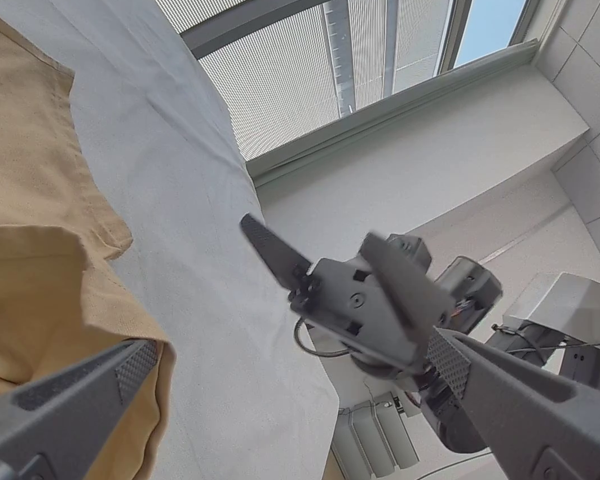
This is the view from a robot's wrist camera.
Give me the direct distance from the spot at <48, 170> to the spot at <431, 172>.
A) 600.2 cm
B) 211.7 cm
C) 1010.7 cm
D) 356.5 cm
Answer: B
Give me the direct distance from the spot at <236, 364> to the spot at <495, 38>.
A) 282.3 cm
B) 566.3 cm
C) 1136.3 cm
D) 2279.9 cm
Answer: A
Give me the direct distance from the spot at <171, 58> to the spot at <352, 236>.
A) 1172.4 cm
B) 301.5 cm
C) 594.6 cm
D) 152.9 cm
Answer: D
